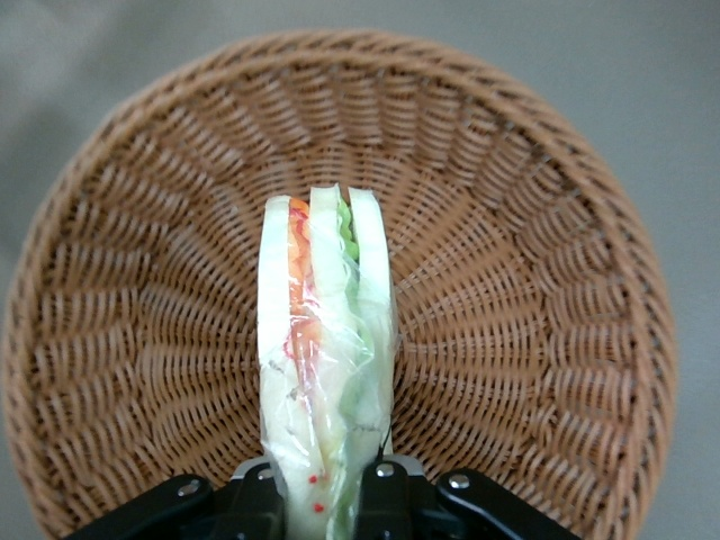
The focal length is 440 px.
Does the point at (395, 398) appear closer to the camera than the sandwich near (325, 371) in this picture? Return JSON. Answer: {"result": false}
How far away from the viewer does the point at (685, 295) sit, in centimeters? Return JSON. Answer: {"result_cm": 23.5}
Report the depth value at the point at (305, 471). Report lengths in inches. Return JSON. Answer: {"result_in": 4.5}
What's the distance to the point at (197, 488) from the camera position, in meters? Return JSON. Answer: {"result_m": 0.107}
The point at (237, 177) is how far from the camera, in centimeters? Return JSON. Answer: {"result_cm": 23.7}
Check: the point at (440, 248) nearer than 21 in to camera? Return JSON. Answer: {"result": true}
